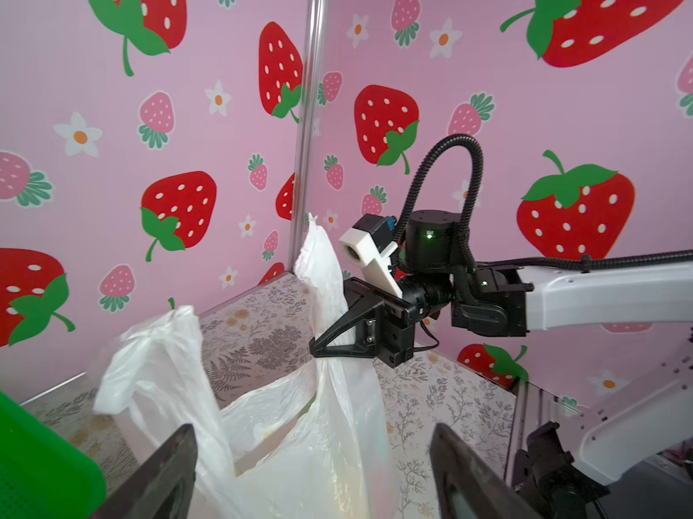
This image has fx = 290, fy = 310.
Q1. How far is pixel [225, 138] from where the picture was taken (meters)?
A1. 0.665 meters

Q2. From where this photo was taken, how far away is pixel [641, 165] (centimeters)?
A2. 55.1 centimeters

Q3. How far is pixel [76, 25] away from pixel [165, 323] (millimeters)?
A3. 554 millimeters

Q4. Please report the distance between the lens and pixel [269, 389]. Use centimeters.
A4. 29.1 centimeters

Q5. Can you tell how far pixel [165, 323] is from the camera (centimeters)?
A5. 11.1 centimeters

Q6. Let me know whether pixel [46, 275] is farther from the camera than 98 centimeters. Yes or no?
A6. no

